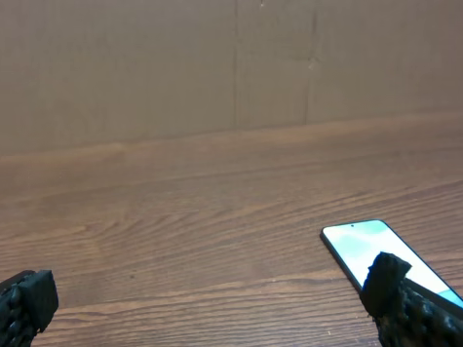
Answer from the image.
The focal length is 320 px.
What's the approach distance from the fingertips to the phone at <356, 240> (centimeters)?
Around 20.2 cm to go.
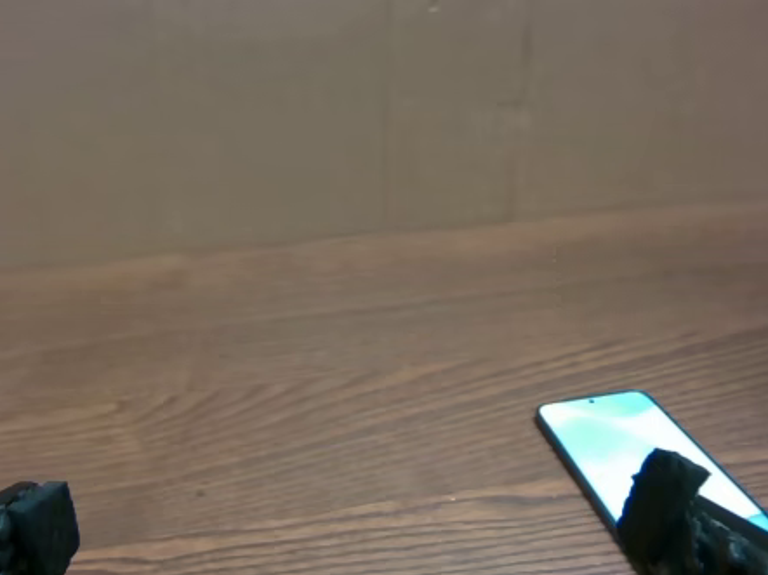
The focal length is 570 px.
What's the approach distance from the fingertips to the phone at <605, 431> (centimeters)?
Around 20.0 cm to go.
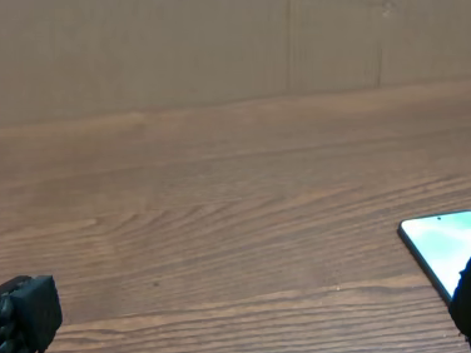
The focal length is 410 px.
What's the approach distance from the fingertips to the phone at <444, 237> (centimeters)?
Around 20.2 cm to go.
